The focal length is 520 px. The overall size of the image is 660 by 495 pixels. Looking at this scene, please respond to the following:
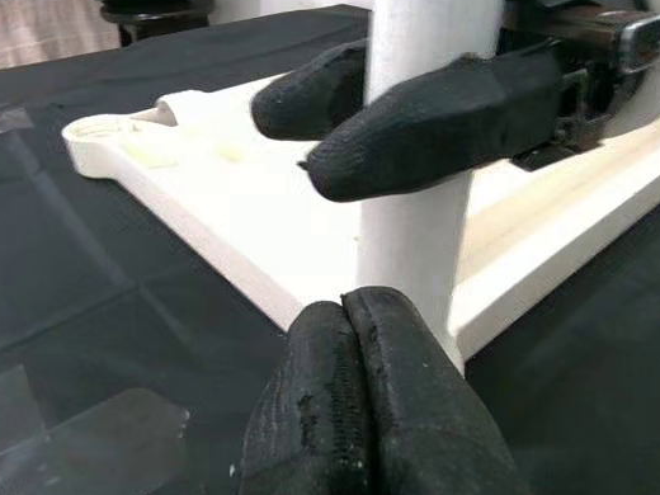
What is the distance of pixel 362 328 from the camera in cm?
8.1

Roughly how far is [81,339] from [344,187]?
0.220m

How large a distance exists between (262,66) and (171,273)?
0.441 meters

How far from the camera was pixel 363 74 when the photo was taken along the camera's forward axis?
0.166 m

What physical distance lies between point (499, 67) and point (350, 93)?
0.050 m

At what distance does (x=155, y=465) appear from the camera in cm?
22.0

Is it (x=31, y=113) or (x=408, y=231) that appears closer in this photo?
(x=408, y=231)

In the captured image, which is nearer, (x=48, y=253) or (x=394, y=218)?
(x=394, y=218)

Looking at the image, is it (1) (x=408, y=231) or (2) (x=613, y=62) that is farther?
(1) (x=408, y=231)

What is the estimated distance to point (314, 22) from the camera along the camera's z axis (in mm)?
872

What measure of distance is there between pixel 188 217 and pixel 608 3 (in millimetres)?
259

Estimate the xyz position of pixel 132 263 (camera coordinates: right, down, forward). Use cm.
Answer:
(-12.8, 1.1, 33.4)

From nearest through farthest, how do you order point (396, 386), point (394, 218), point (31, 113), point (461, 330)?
point (396, 386)
point (394, 218)
point (461, 330)
point (31, 113)

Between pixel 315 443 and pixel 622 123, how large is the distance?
0.146m

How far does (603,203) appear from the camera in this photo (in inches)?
13.53

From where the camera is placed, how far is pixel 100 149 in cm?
41.7

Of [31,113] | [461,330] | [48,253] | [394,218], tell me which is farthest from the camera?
[31,113]

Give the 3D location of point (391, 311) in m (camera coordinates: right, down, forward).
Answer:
(0.010, 0.010, 0.083)

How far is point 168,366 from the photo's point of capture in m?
0.265

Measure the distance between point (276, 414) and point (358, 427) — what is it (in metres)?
0.011

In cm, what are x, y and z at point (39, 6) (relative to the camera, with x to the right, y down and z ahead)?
(-68.5, -56.8, 120.8)

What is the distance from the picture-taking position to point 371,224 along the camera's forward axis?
17.1cm

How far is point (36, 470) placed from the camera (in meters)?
0.216
